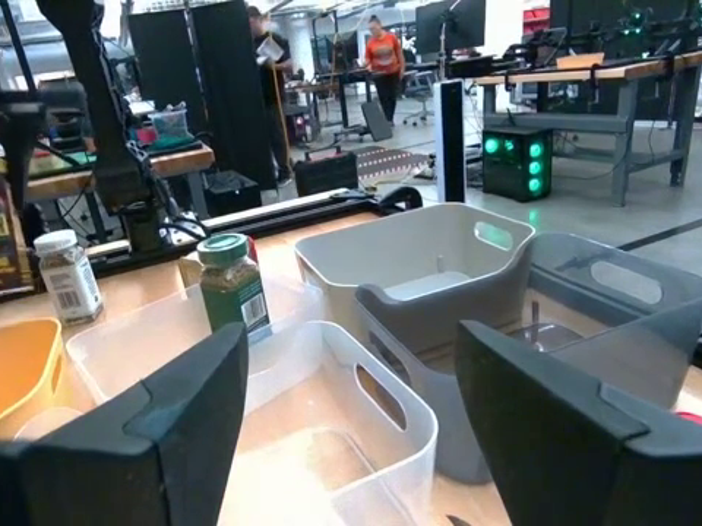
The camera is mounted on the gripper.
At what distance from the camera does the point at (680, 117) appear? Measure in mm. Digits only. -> 3235
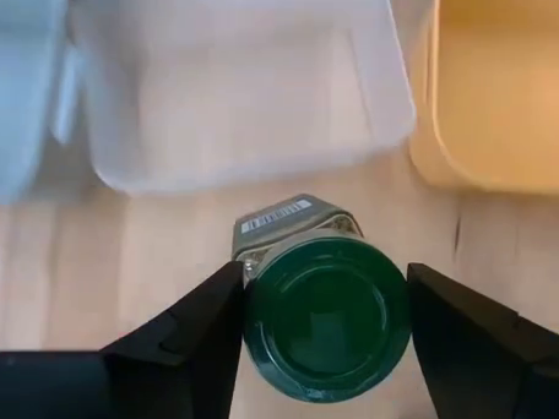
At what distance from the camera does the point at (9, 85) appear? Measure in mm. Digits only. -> 290
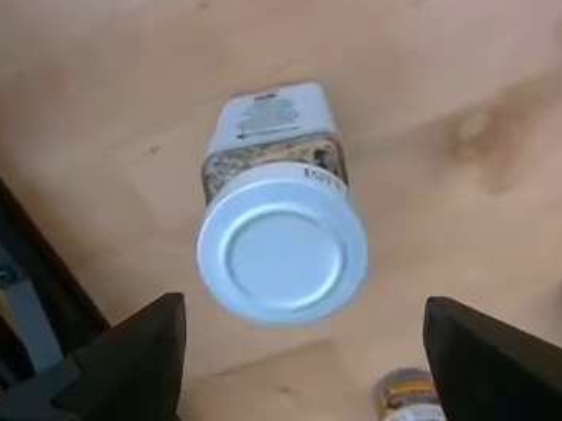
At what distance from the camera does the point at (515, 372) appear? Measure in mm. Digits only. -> 75
